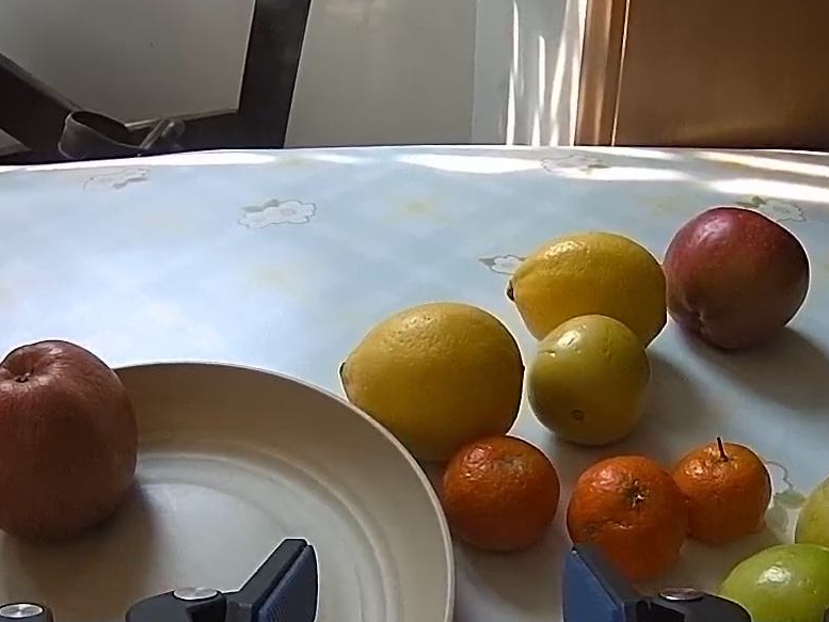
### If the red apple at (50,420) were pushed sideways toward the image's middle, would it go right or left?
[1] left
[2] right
2

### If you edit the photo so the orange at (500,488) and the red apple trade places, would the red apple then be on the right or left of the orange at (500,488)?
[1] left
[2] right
2

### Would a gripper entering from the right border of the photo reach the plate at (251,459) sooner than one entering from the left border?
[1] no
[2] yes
1

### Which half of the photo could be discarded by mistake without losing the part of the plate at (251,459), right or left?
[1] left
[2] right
2

